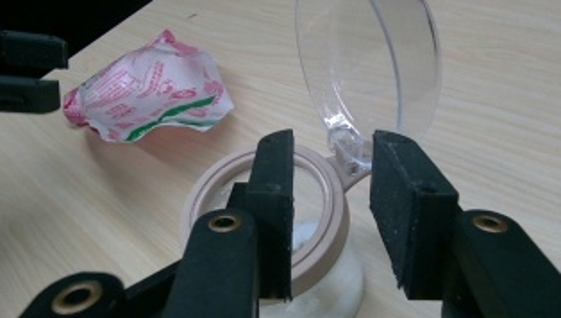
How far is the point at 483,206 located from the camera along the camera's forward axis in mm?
250

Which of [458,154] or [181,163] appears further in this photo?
[181,163]

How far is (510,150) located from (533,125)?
0.102ft

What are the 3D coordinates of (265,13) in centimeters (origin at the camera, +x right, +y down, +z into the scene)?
(-1.9, -18.3, 48.0)

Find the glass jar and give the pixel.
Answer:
[306,279]

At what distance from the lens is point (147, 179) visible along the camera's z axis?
34.7 cm

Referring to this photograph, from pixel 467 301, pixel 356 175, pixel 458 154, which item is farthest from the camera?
pixel 458 154

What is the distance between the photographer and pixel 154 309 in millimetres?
68

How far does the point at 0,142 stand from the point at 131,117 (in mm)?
225

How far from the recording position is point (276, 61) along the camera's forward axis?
0.408 metres

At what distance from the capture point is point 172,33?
50.6 centimetres

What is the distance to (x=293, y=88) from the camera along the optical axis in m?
0.373

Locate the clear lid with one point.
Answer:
(368, 49)

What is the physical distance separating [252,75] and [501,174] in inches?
9.81

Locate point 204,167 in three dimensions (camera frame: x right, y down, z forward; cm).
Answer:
(-6.5, 0.6, 33.9)

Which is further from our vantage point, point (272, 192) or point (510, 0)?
point (510, 0)

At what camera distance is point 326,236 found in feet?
0.545

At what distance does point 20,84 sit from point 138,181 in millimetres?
124

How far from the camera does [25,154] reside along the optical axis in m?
0.418
